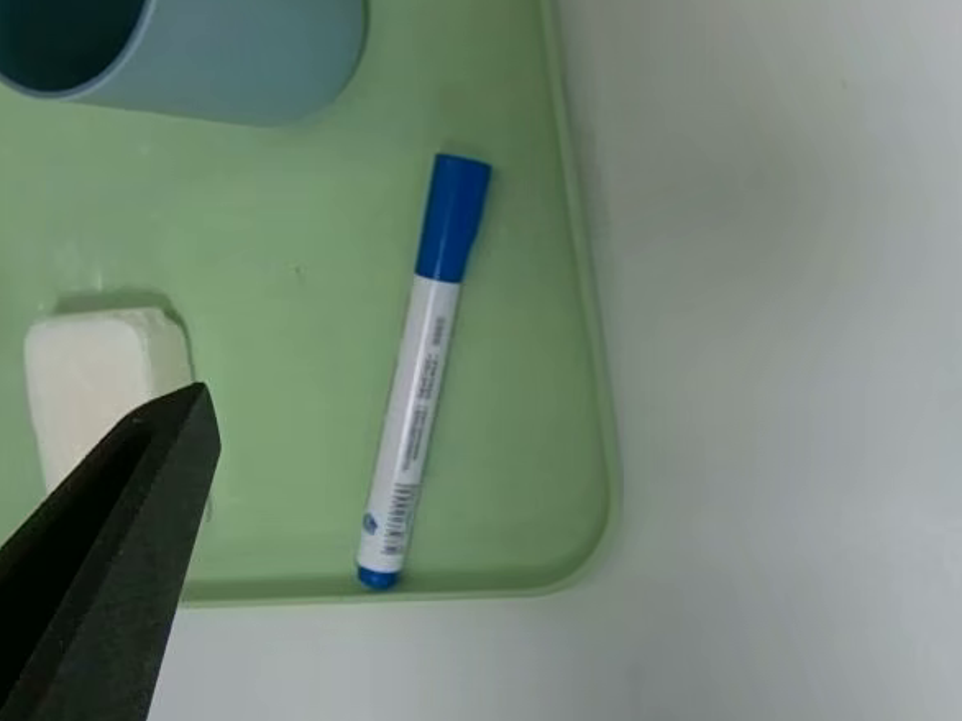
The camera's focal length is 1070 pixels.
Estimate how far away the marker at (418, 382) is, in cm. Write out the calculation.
Physical size ≈ 14.5 cm
Edges: (376, 591), (465, 158)
Size in pixels = √((465 − 376)² + (591 − 158)²) = 442 px
Distance = focal length × physical size ÷ size in pixels = 1070 × 14.5 ÷ 442 = 35.1 cm
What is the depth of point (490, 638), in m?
0.366
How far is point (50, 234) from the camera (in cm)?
40.9
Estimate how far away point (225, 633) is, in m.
0.412
